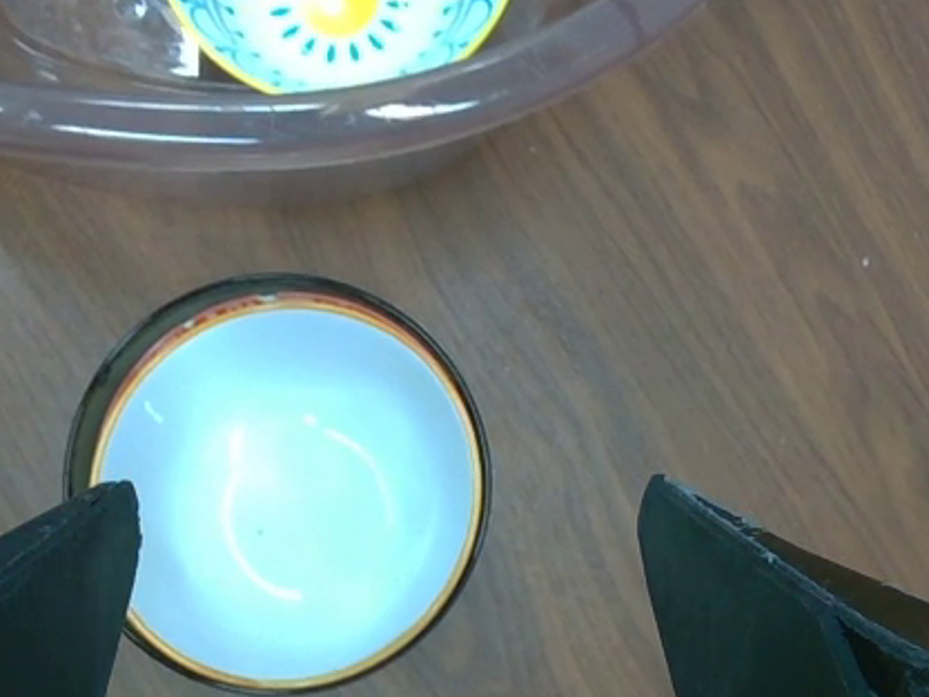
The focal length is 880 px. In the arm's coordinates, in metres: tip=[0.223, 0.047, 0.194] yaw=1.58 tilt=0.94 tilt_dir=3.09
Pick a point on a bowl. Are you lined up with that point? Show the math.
Bowl: pixel (295, 435)
Going straight down, the gripper lands at: (357, 474)
Error right in the picture: about -0.020 m
Error up in the picture: about 0.012 m
Picture right, in the arm's axes = (cos(yaw), sin(yaw)) = (cos(1.58), sin(1.58)) = (-0.009, 1.000)
Picture up, in the arm's axes = (-sin(yaw), cos(yaw)) = (-1.000, -0.009)
Move = error right * picture right + error up * picture up = -0.020 * (-0.009, 1.000) + 0.012 * (-1.000, -0.009) = (-0.012, -0.020) m
Goal = tip + move = (0.223, 0.047) + (-0.012, -0.020) = (0.211, 0.027) m
Length of the move = sqrt((-0.012)^2 + (-0.020)^2) = 0.023 m
Lined up (within 0.02 m)? 0.023 >= 0.02, so no
